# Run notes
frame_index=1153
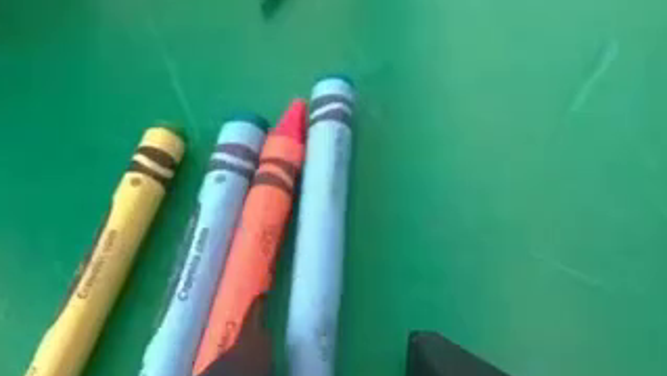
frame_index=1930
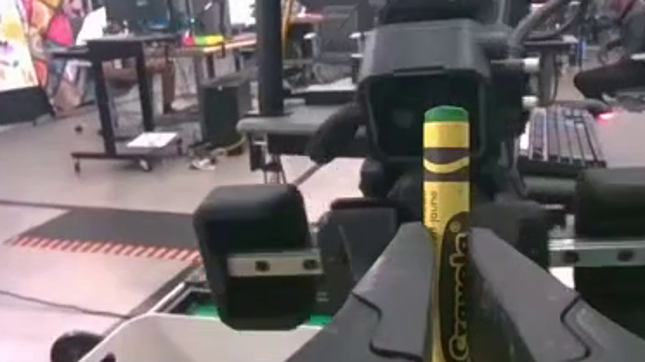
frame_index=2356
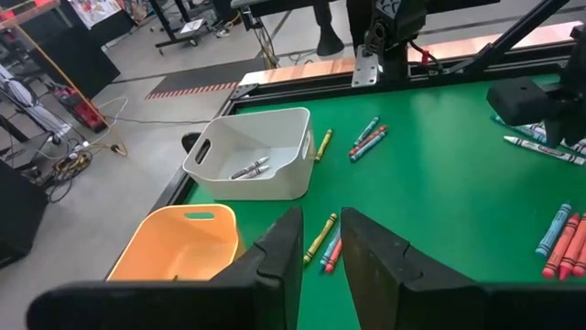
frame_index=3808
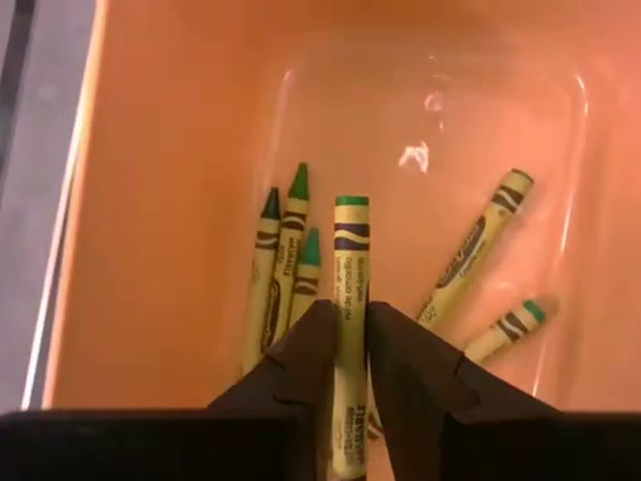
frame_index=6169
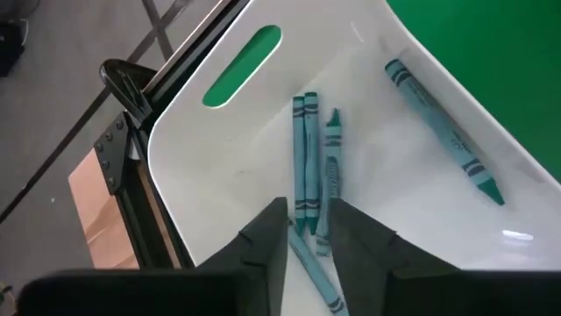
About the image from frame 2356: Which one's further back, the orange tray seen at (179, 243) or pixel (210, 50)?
pixel (210, 50)
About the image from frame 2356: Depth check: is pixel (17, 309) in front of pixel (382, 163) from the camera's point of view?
no
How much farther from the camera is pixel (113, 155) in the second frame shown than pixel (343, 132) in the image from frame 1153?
437.9 centimeters
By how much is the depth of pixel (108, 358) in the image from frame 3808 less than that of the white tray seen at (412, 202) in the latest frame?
4.8 centimeters
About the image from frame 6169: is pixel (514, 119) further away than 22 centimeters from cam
no
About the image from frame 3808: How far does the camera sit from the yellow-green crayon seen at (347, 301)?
about 10.6 centimeters
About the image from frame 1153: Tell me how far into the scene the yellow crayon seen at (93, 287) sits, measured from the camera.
about 11.6 centimeters
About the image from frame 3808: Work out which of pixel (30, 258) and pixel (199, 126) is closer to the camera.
pixel (199, 126)
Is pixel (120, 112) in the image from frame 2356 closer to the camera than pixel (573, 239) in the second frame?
no
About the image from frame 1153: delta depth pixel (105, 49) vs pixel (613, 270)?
about 4.2 centimeters
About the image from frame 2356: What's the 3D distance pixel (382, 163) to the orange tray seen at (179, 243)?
about 33.1 centimeters
